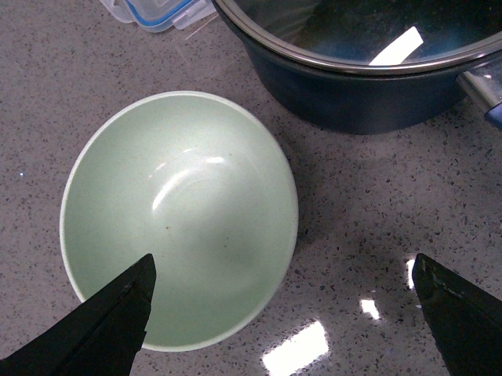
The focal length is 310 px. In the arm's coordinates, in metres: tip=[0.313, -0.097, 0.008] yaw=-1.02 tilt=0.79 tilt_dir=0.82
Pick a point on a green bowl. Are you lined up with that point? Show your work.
Green bowl: pixel (180, 220)
Going straight down, the gripper lands at: (290, 263)
Gap right in the image ≈ -0.079 m
Gap up in the image ≈ 0.028 m
Image right, in the arm's axes = (cos(yaw), sin(yaw)) = (cos(-1.02), sin(-1.02)) = (0.523, -0.852)
Image up, in the arm's axes = (-sin(yaw), cos(yaw)) = (0.852, 0.523)
Move = gap right × image right + gap up × image up = -0.079 × (0.523, -0.852) + 0.028 × (0.852, 0.523) = (-0.017, 0.082) m
New position = tip + move = (0.313, -0.097) + (-0.017, 0.082) = (0.296, -0.015) m
Distance to move = √((-0.017)² + 0.082²) = 0.084 m
Lined up (within 0.02 m)? 0.084 ≥ 0.02, so no
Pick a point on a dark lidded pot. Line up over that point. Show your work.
Dark lidded pot: pixel (353, 87)
Going straight down, the gripper lands at: (290, 263)
Gap right in the image ≈ 0.029 m
Gap up in the image ≈ 0.070 m
Image right, in the arm's axes = (cos(yaw), sin(yaw)) = (cos(-1.02), sin(-1.02)) = (0.523, -0.852)
Image up, in the arm's axes = (-sin(yaw), cos(yaw)) = (0.852, 0.523)
Move = gap right × image right + gap up × image up = 0.029 × (0.523, -0.852) + 0.070 × (0.852, 0.523) = (0.075, 0.012) m
New position = tip + move = (0.313, -0.097) + (0.075, 0.012) = (0.388, -0.085) m
Distance to move = √(0.075² + 0.012²) = 0.076 m
Lined up to begin with (within 0.02 m)? 0.076 ≥ 0.02, so no
